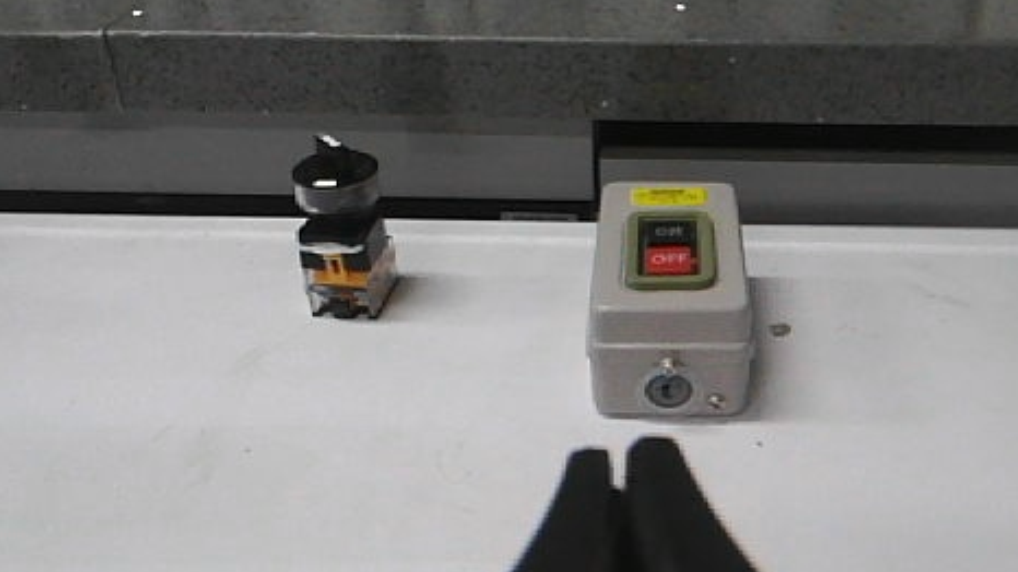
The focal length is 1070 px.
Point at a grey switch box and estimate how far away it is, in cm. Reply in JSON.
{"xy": [671, 346], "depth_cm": 37.7}
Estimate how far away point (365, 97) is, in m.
0.499
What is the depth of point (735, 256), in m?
0.405
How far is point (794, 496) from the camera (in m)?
0.360
